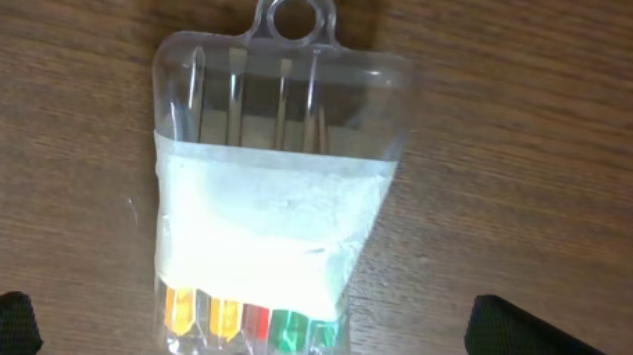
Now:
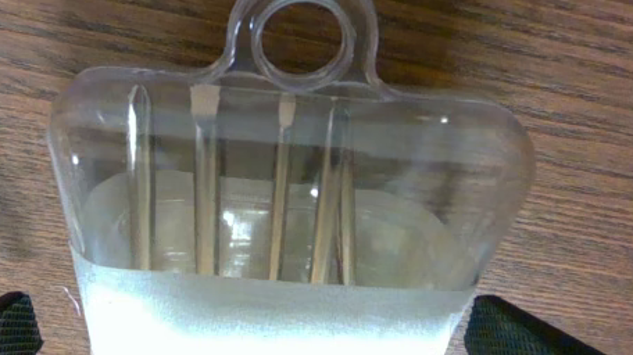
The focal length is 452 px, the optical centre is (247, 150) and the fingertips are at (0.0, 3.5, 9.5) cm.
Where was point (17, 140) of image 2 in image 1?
[112, 89]
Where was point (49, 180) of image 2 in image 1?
[129, 117]
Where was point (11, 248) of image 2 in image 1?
[96, 168]
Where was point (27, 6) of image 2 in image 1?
[130, 2]
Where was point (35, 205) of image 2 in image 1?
[117, 136]
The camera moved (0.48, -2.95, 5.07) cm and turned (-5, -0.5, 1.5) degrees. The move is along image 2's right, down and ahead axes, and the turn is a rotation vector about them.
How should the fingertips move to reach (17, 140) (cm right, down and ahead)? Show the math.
Match in image 1: (112, 89)
Lens distortion: small
Without the rotation = (112, 89) rotated by (5, 0.5, -1.5) degrees = (112, 52)
Shift in x = 112 − 17 = 95 px
Pixels from centre = 112 − 247 = -135 px
Depth = (focal length × move right − pixels from centre × move ahead) ÷ shift = (452 × 0.48 − (-135) × 5.07) ÷ 95 = (216.96 − (-684.45)) ÷ 95 = 901.41 ÷ 95 = 9.5 cm
Right of the camera = (x − centre x) × depth ÷ focal length = (17 − 247) × 9.5 ÷ 452 = -4.8 cm
Down from the camera = (y − centre y) × depth ÷ focal length = (140 − 150) × 9.5 ÷ 452 = -0.2 cm
From the fingertips = (right, down, depth) − fingertips = (-4.8, -0.2, 9.5) − (0.0, 3.5, 9.5) = (-4.8, -3.7, 0.0) cm
Would closing now pinch that exact spot? no
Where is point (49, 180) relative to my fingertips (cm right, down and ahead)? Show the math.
Match in image 1: (129, 117)
Lens distortion: small
Without the rotation = (129, 117) rotated by (5, 0.5, -1.5) degrees = (131, 80)
Shift in y = 80 − 180 = -100 px
Pixels from centre = 80 − 150 = -70 px
Depth = (focal length × move down − pixels from centre × move ahead) ÷ shift = (452 × (-2.95) − (-70) × 5.07) ÷ (-100) = (-1333.4 − (-354.9)) ÷ (-100) = -978.5 ÷ (-100) = 9.8 cm
Right of the camera = (x − centre x) × depth ÷ focal length = (49 − 247) × 9.8 ÷ 452 = -4.3 cm
Down from the camera = (y − centre y) × depth ÷ focal length = (180 − 150) × 9.8 ÷ 452 = 0.7 cm
From the fingertips = (right, down, depth) − fingertips = (-4.3, 0.7, 9.8) − (0.0, 3.5, 9.5) = (-4.3, -2.8, 0.3) cm
Would closing now pinch that exact spot? no
